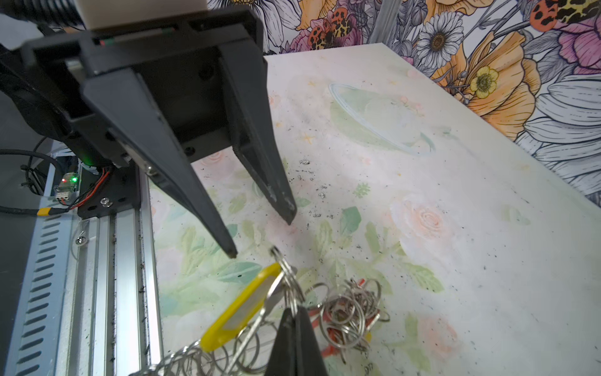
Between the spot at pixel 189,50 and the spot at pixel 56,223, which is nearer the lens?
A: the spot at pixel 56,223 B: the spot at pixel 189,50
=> B
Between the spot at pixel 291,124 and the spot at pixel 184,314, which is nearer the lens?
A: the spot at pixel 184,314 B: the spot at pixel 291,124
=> A
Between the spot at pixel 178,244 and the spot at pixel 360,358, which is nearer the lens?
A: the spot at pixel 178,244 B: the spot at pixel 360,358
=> B
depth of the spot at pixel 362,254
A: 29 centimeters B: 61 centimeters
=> A
